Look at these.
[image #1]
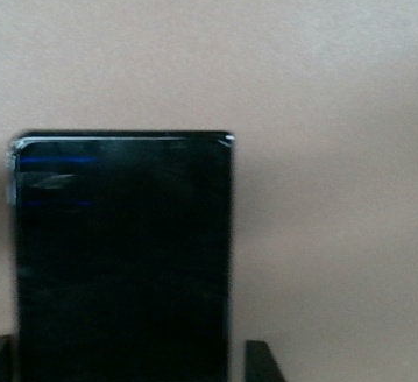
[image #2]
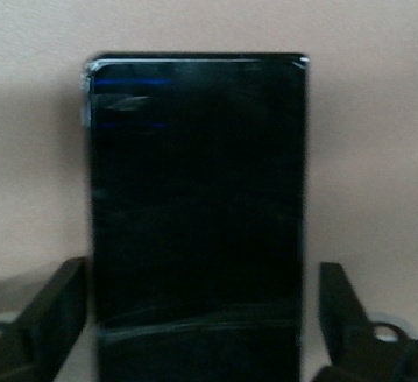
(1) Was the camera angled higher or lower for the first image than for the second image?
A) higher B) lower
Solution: A
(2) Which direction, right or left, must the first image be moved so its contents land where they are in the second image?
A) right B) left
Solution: A
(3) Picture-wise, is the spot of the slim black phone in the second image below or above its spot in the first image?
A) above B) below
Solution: A
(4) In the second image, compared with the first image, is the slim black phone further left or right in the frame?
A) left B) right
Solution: B
